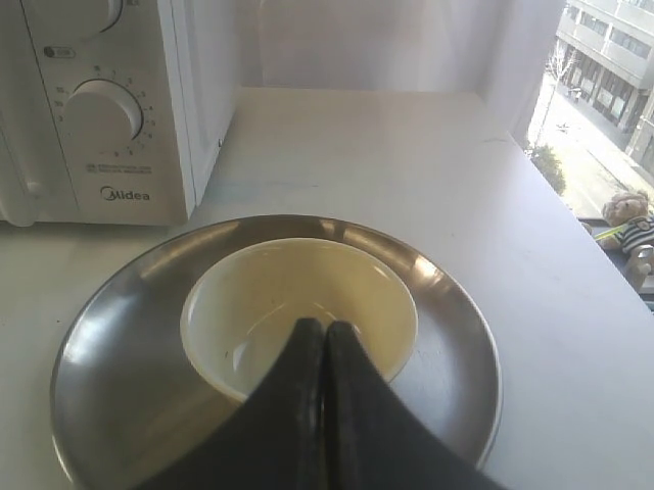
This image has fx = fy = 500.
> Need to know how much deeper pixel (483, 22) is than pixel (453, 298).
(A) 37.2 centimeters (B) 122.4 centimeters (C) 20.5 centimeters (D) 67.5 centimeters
A
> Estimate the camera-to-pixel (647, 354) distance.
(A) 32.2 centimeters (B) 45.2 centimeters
A
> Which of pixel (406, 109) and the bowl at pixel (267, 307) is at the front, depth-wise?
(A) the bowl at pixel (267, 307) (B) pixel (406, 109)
A
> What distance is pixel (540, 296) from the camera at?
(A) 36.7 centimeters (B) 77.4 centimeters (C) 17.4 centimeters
A
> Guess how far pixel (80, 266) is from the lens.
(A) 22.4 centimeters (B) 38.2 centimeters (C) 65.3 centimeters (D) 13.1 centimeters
B
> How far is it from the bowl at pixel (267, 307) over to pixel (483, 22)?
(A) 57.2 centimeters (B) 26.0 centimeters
A
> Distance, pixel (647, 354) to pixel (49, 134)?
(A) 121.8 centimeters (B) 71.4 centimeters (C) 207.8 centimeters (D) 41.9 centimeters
D
